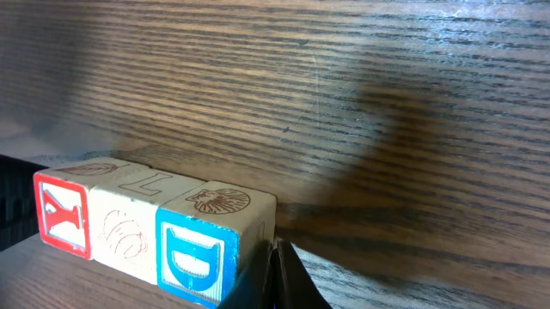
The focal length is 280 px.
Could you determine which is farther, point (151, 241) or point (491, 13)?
point (151, 241)

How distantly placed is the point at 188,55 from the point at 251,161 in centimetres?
4.8

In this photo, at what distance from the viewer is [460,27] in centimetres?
7.3

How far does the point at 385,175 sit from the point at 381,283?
38mm

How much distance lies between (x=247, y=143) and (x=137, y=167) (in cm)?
5.5

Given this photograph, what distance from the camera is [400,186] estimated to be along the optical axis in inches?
3.39

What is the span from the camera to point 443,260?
0.085 metres

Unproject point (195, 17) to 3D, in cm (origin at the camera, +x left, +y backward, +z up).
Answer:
(2.9, -10.4, 5.1)

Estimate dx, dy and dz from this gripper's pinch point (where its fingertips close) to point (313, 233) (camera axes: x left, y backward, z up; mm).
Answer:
(-15, -6, 6)

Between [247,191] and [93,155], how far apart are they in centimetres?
9.2

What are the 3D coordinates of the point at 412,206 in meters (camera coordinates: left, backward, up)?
(-0.043, -0.086, -0.016)

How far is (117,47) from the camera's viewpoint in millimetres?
123

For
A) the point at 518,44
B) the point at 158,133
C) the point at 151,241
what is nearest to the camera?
the point at 518,44

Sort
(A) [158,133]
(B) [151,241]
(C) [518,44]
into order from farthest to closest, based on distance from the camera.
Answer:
(A) [158,133] > (B) [151,241] > (C) [518,44]

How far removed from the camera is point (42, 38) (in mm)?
142

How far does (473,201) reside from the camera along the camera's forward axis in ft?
0.260

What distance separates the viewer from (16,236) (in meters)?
0.112

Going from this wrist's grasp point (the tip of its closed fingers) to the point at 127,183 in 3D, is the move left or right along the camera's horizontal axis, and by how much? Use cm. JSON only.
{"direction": "left", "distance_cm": 5.4}

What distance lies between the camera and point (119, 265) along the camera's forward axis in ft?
0.326

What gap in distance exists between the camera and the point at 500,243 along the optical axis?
7.8 centimetres

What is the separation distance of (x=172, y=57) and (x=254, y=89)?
0.039m

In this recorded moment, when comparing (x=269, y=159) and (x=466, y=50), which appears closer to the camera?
(x=466, y=50)

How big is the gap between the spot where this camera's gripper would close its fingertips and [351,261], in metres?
0.028

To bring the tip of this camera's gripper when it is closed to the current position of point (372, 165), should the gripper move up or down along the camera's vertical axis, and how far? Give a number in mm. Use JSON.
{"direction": "up", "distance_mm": 31}

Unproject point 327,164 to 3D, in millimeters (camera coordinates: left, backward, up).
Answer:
(-19, -94, -4)

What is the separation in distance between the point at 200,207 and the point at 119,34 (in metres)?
0.087
